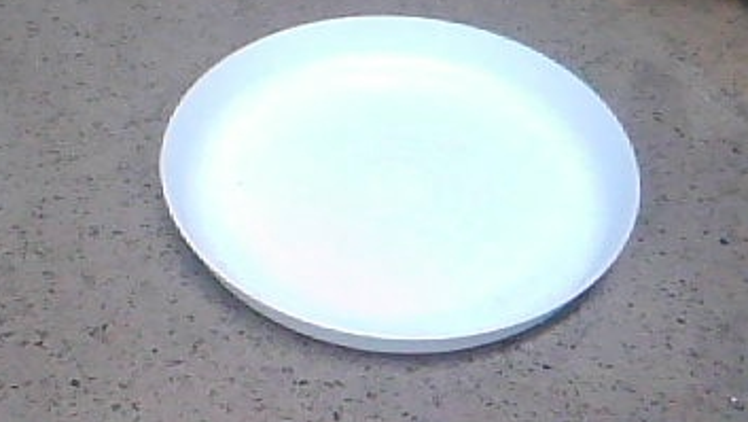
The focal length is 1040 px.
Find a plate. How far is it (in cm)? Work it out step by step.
Pixel: (410, 185)
Endpoints: (164, 184), (638, 184)
Apparent size = 638 − 164 = 474 px
True size ≈ 17.9 cm
Distance from the camera = focal length × true size ÷ apparent size = 1040 × 17.9 ÷ 474 = 39.3 cm
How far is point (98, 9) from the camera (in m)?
0.492
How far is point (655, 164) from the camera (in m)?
0.424
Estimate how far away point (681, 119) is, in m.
0.444
